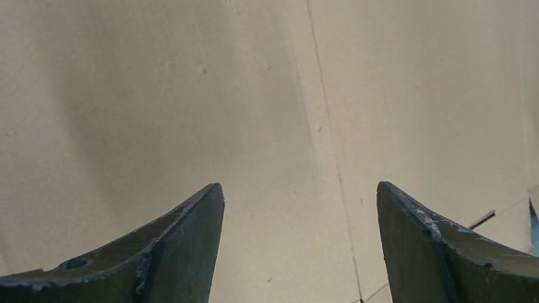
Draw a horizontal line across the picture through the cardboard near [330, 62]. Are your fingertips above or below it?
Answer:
below
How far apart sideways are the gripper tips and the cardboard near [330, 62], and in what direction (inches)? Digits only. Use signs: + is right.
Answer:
1
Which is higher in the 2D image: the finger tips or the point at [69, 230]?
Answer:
the finger tips
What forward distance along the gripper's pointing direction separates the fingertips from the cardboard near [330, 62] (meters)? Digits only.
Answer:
0.12
